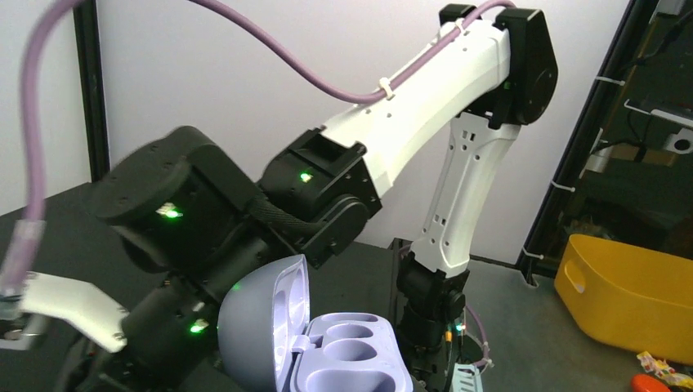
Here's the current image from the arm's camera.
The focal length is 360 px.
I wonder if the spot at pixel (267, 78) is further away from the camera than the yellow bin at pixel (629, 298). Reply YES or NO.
YES
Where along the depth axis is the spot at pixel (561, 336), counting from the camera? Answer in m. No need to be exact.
0.60 m
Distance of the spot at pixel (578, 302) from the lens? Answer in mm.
629 mm
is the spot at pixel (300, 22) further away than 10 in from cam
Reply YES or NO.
YES
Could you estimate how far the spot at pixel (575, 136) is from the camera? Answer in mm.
666 mm
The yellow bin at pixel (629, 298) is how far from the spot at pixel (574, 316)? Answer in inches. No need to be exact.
4 in
